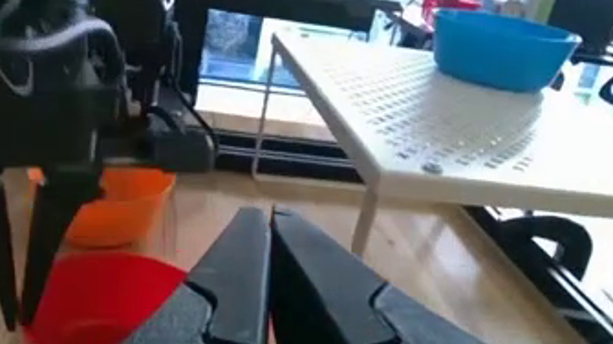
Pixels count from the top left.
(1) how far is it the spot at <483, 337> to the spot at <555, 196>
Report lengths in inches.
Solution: 7.0 inches
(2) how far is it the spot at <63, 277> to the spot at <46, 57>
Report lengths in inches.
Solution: 7.0 inches
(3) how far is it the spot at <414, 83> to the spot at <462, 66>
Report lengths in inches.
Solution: 2.6 inches
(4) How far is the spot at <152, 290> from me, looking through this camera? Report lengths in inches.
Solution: 15.1 inches
